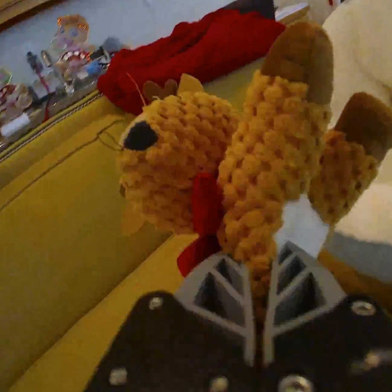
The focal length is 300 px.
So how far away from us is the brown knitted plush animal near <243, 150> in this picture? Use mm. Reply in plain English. The distance between the lens and the brown knitted plush animal near <243, 150> is 109 millimetres.
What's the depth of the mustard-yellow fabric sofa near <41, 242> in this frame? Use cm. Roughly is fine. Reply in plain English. The z-distance from the camera to the mustard-yellow fabric sofa near <41, 242> is 60 centimetres.
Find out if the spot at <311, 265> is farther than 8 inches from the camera no
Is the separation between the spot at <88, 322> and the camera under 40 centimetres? no
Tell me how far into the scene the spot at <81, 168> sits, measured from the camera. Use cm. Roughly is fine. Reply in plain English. From the lens, the spot at <81, 168> is about 64 centimetres away.
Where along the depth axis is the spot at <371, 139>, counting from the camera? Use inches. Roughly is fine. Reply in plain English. The spot at <371, 139> appears at a camera distance of 5 inches.
